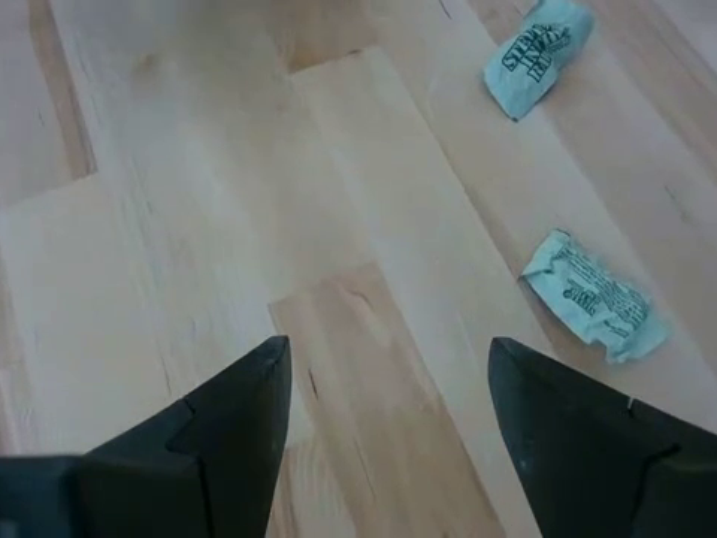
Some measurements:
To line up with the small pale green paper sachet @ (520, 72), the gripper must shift right.
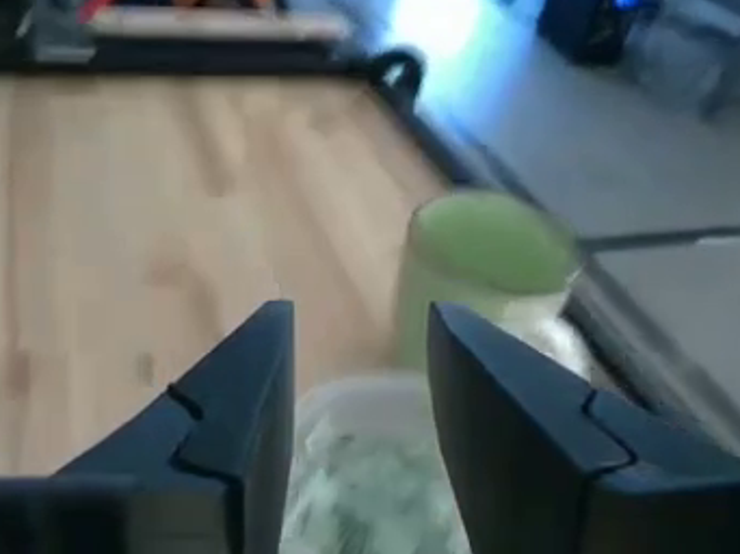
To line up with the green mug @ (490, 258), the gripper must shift right.
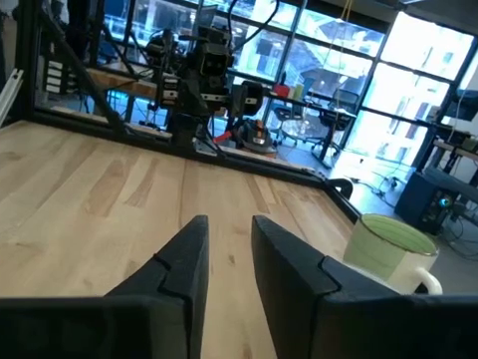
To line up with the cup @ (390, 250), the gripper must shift right.
